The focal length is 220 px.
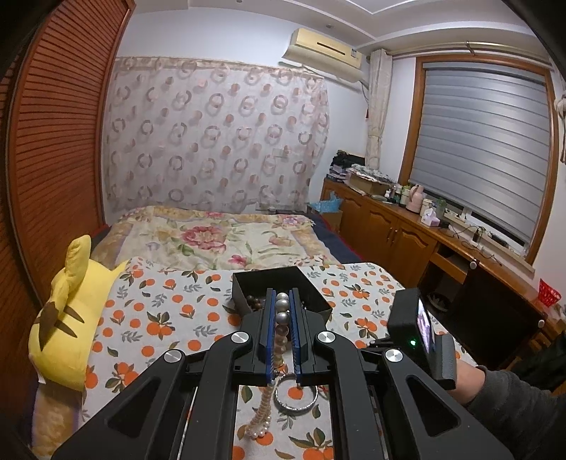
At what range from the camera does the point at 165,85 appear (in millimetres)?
1400

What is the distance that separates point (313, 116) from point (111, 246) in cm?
213.7

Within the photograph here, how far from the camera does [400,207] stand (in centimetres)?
171.7

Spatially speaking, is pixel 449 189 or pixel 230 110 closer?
pixel 449 189

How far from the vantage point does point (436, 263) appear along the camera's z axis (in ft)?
3.895

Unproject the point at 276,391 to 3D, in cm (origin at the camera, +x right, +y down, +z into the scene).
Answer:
(-0.8, 19.9, 23.8)

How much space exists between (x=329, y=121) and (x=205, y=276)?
2295 mm

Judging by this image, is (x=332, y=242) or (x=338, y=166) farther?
(x=338, y=166)

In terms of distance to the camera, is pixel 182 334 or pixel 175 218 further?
pixel 175 218

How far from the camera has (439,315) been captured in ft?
4.188

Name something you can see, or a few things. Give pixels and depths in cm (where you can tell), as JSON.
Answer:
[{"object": "long pearl necklace", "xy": [282, 311]}, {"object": "wooden sideboard", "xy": [407, 234], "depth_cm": 143.4}, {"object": "wooden louvred doors", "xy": [53, 142]}, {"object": "yellow plush toy", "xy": [67, 311]}]

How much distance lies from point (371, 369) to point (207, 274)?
0.417 metres

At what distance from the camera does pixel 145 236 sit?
98.0 centimetres

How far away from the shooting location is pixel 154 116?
150.7cm

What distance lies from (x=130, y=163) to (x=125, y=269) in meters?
1.657

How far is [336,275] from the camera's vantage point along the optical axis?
0.525 m

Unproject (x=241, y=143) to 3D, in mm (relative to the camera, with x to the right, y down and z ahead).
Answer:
(-406, -944, 1946)

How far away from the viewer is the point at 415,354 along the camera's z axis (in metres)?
0.158
